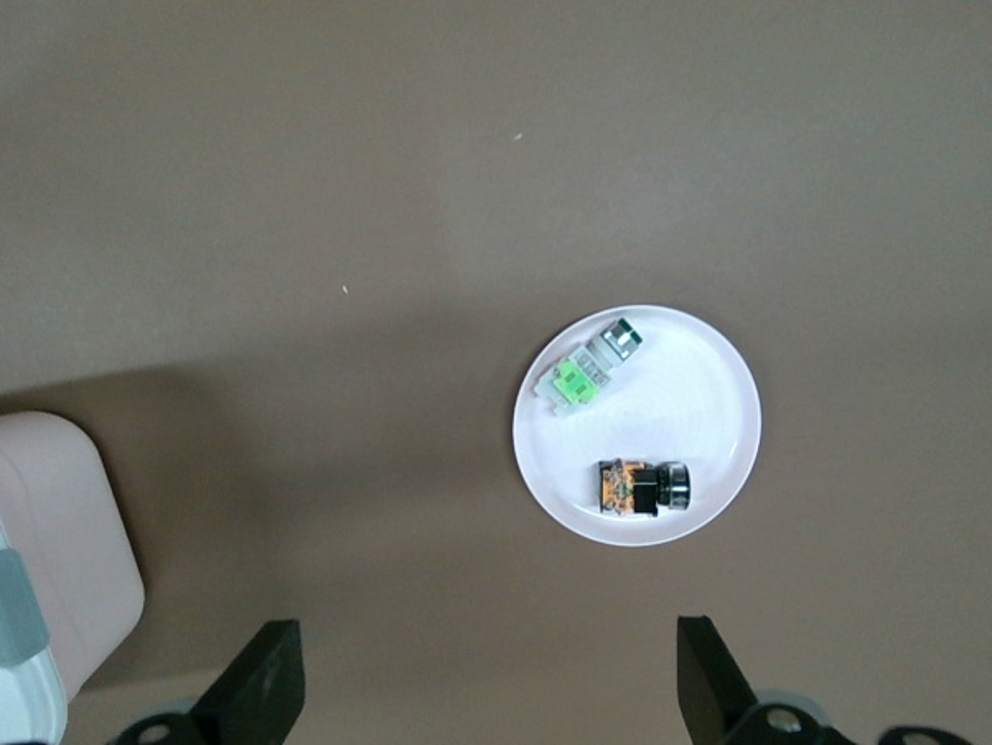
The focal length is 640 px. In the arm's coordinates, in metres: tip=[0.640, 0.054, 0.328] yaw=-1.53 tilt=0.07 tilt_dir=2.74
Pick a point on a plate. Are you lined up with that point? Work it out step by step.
Plate: at (709, 389)
Where the gripper would land: (525, 400)
Offset right in the picture ≈ 0.139 m
Offset up in the picture ≈ 0.006 m
Picture right, in the arm's axes = (cos(yaw), sin(yaw)) = (cos(-1.53), sin(-1.53)) = (0.041, -0.999)
Picture up, in the arm's axes = (-sin(yaw), cos(yaw)) = (0.999, 0.041)
Move = offset right · picture right + offset up · picture up = 0.139 · (0.041, -0.999) + 0.006 · (0.999, 0.041) = (0.012, -0.139) m
Goal = tip + move = (0.640, 0.054) + (0.012, -0.139) = (0.652, -0.085) m
Length of the move = √(0.012² + (-0.139)²) = 0.140 m
Lined up (within 0.02 m)? 0.140 ≥ 0.02, so no
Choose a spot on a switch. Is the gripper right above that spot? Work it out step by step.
Switch: at (643, 488)
Where the gripper would land: (525, 400)
Offset right in the picture ≈ 0.087 m
Offset up in the picture ≈ -0.064 m
Picture right, in the arm's axes = (cos(yaw), sin(yaw)) = (cos(-1.53), sin(-1.53)) = (0.041, -0.999)
Picture up, in the arm's axes = (-sin(yaw), cos(yaw)) = (0.999, 0.041)
Move = offset right · picture right + offset up · picture up = 0.087 · (0.041, -0.999) + (-0.064) · (0.999, 0.041) = (-0.060, -0.090) m
Goal = tip + move = (0.640, 0.054) + (-0.060, -0.090) = (0.580, -0.036) m
Length of the move = √((-0.060)² + (-0.090)²) = 0.108 m
Lined up (within 0.02 m)? 0.108 ≥ 0.02, so no
